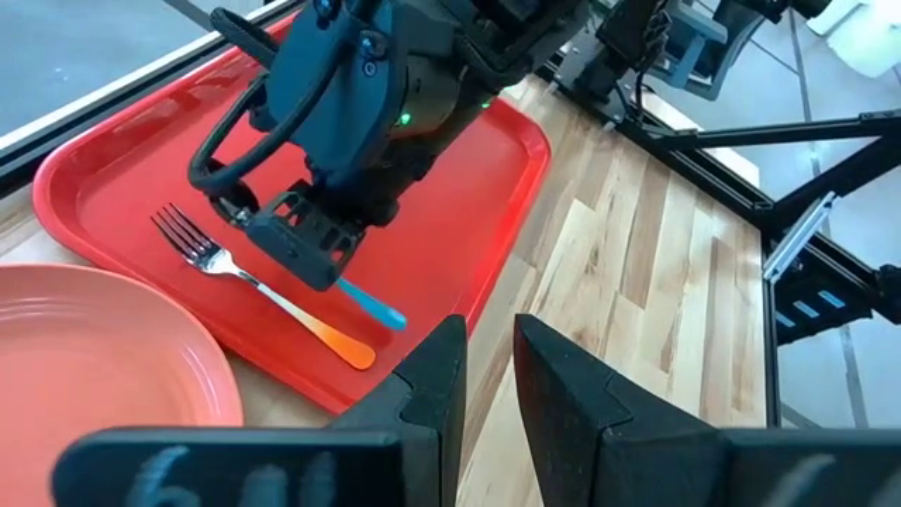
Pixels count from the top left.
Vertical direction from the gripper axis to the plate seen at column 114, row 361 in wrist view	Down.
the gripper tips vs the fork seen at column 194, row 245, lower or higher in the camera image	Lower.
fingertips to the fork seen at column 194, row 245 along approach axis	252 mm.
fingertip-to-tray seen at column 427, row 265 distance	346 mm.
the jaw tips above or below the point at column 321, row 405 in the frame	Above.
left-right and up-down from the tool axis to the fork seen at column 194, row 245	Left 221 mm, then down 61 mm.
